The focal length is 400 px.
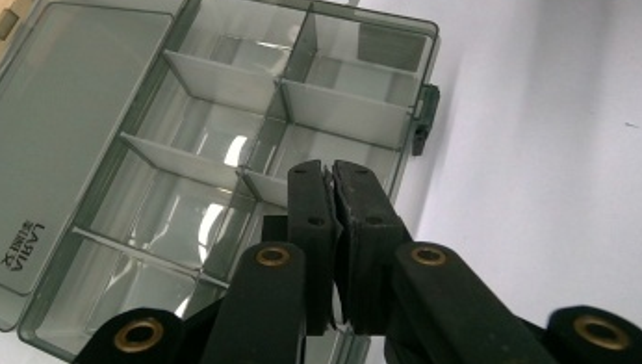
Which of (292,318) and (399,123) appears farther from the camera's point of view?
(399,123)

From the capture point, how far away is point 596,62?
0.760 ft

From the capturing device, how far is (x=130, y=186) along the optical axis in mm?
219

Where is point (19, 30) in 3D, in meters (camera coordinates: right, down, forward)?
(-0.200, -0.100, 0.256)

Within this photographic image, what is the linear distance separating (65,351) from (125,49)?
183 millimetres

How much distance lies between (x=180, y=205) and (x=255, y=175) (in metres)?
0.06

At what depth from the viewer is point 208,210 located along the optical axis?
0.696 feet

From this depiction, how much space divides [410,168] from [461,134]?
3.3 cm

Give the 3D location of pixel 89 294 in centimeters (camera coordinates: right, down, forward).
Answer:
(-12.0, 5.8, 20.0)

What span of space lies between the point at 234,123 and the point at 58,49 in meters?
0.14

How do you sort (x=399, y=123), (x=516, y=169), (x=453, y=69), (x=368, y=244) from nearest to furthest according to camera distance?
1. (x=368, y=244)
2. (x=399, y=123)
3. (x=516, y=169)
4. (x=453, y=69)

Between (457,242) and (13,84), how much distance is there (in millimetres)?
283

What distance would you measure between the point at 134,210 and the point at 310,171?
0.486ft

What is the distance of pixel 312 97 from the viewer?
0.19 meters

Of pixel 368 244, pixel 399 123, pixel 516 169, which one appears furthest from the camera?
pixel 516 169

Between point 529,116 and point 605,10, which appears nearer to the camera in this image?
point 529,116

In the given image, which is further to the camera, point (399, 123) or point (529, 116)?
point (529, 116)

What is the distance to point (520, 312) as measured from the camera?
7.38 inches

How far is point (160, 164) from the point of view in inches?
8.23

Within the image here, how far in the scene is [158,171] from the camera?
221 millimetres

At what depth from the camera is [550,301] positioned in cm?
18.9

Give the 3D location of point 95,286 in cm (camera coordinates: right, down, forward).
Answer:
(-11.8, 5.5, 20.1)

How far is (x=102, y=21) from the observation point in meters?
0.26
